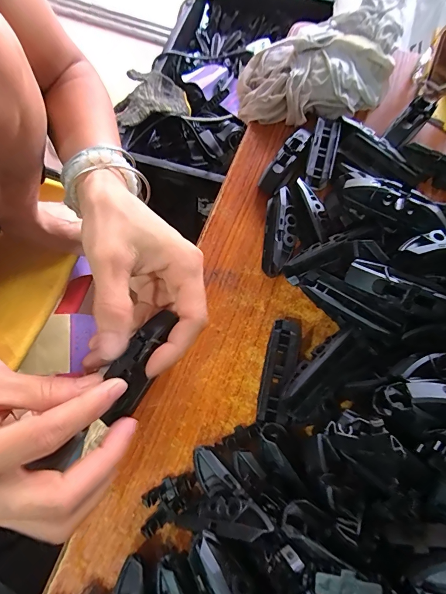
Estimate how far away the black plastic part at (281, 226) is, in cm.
26.6
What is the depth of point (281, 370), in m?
0.228
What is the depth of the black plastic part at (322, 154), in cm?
29.0
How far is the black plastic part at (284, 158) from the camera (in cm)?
29.1
